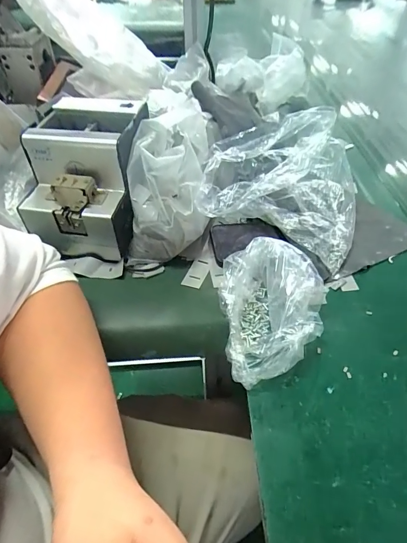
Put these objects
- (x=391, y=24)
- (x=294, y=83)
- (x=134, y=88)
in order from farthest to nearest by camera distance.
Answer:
1. (x=391, y=24)
2. (x=294, y=83)
3. (x=134, y=88)

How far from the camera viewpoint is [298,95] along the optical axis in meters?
0.821

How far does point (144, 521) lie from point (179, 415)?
0.970 feet

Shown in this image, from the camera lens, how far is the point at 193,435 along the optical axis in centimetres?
47.0

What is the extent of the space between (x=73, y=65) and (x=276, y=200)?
0.448 meters

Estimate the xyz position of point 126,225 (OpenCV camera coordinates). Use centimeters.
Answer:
(-10.3, -6.1, 47.5)

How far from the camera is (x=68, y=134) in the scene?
0.441 metres

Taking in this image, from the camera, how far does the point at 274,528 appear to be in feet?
0.931

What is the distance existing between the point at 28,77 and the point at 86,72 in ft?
0.312

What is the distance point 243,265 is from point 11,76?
501mm

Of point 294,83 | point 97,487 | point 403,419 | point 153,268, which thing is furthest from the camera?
point 294,83

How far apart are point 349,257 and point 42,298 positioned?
0.382 m

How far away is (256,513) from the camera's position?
18.58 inches

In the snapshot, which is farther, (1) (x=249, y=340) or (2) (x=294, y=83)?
(2) (x=294, y=83)

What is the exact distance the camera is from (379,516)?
29.2cm

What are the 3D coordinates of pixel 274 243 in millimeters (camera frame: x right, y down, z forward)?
(84, -33, 419)

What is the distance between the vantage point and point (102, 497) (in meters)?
0.214

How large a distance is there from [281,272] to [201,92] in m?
0.367

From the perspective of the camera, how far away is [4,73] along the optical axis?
0.581 metres

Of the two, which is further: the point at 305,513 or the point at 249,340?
the point at 249,340

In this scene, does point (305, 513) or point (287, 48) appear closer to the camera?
point (305, 513)

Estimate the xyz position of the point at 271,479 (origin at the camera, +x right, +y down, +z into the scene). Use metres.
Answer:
(0.059, 0.180, 0.309)

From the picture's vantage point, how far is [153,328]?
420 millimetres
